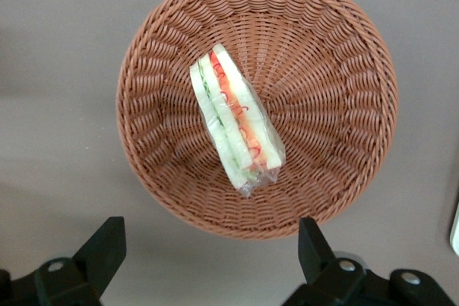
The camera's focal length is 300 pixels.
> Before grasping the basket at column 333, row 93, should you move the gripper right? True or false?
True
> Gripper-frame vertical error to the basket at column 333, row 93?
6.1 cm up
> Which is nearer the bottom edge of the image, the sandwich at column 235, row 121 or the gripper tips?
The gripper tips
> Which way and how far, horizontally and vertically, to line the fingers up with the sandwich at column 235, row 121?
1.3 cm to the right, 4.1 cm up
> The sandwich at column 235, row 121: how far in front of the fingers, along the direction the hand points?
Around 10.4 cm
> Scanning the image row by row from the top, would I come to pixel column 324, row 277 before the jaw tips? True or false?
False
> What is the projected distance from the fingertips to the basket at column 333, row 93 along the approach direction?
Around 18.8 cm
